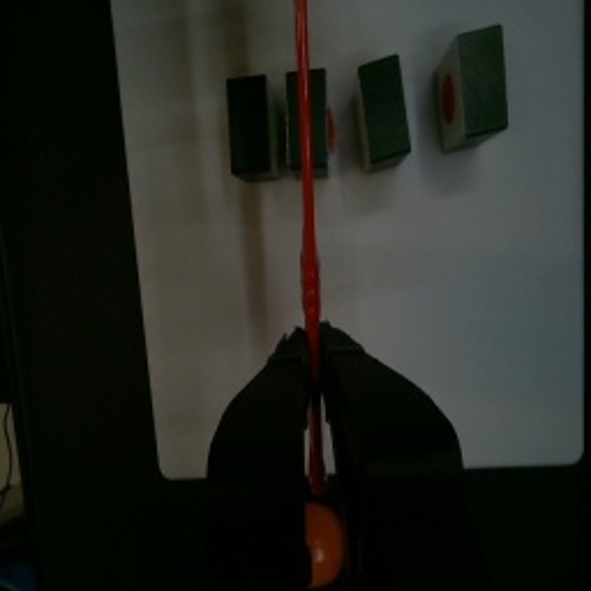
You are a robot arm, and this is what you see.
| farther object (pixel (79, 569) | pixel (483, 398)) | pixel (79, 569) |
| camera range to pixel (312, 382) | 4.7 in |
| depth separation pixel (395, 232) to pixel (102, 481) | 2.1 in |
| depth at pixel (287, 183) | 8.6 in |
